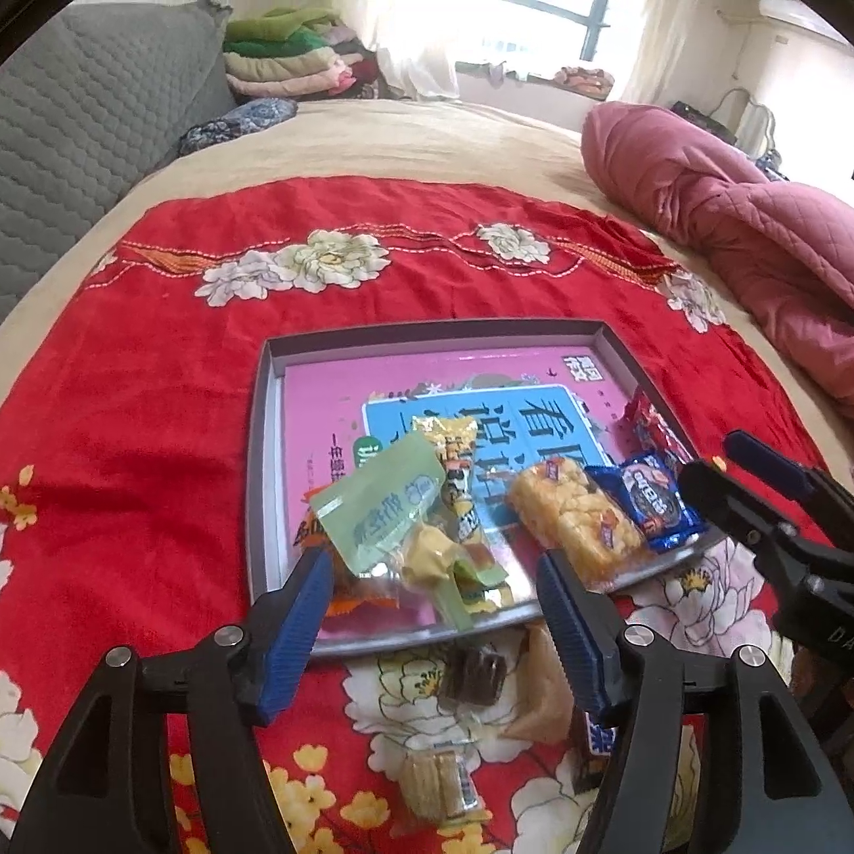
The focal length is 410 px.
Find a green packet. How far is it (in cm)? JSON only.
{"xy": [368, 511], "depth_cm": 18.5}
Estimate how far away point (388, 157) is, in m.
0.63
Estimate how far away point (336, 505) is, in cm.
17.0
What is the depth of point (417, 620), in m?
0.19
